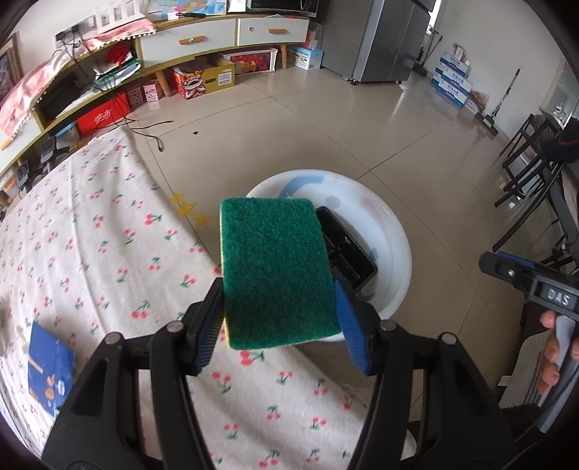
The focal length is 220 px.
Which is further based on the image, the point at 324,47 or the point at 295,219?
the point at 324,47

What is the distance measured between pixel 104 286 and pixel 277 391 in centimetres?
16.6

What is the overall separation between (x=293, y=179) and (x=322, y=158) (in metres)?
0.525

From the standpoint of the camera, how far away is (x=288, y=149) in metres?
0.732

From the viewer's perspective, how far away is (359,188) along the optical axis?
257 millimetres

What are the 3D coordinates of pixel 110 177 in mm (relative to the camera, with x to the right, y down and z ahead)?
(-208, -61, 208)

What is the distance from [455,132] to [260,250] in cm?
181.4

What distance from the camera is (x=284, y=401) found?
124 mm

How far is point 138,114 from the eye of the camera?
31.51 inches

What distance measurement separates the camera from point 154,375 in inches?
1.87

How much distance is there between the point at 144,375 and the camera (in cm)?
11.5

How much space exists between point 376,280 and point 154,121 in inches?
39.07

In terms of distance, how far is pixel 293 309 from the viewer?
0.341 feet

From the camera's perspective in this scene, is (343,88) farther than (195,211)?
Yes

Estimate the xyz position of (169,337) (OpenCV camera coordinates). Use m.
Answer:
(-0.039, 0.039, 0.065)

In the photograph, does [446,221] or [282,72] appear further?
[282,72]

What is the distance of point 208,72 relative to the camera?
0.826 metres
